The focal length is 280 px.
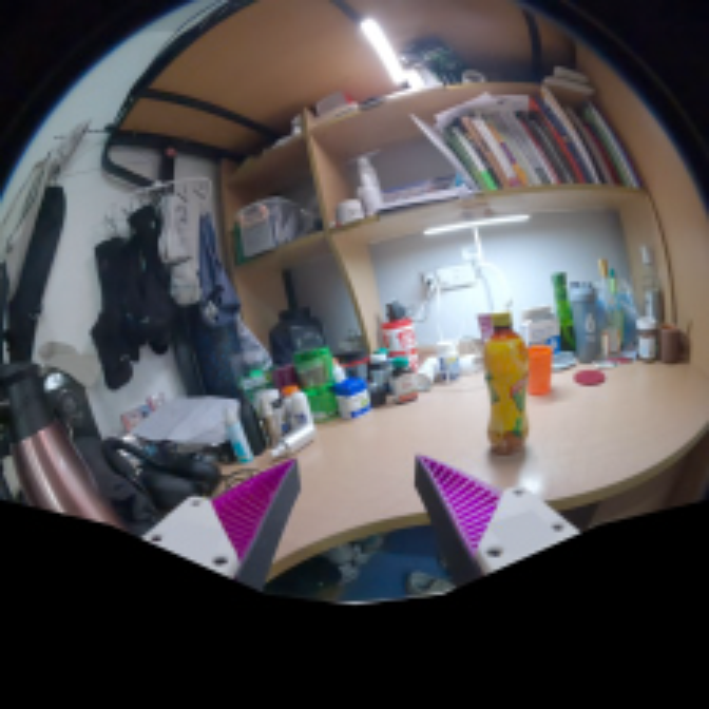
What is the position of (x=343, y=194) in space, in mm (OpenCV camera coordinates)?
(-40, -498, 769)

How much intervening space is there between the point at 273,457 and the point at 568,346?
0.84 meters

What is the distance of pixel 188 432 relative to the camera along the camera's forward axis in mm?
484

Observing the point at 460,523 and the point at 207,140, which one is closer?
the point at 460,523

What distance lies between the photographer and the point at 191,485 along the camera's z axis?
0.34 meters

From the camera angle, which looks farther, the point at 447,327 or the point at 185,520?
the point at 447,327

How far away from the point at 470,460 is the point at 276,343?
69.6 centimetres

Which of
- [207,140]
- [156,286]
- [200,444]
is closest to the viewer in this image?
[200,444]

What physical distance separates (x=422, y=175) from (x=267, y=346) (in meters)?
0.85

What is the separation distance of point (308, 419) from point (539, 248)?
92.8 cm

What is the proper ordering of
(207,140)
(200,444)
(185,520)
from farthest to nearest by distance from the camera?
(207,140)
(200,444)
(185,520)

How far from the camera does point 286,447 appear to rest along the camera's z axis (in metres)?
0.49

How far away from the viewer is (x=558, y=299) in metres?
0.64

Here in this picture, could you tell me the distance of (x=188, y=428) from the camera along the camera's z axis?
496 millimetres

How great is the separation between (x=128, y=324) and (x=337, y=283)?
2.654 ft

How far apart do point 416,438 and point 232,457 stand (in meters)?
0.38

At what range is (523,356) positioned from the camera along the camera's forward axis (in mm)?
316

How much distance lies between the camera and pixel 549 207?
1.901 ft

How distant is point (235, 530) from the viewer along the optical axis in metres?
0.08

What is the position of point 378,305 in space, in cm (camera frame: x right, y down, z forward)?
(7.4, -16.0, 92.2)

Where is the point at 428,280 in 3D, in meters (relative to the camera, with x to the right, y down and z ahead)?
(0.245, -0.246, 0.892)

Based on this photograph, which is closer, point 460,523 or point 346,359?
point 460,523

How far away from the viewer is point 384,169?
894 mm
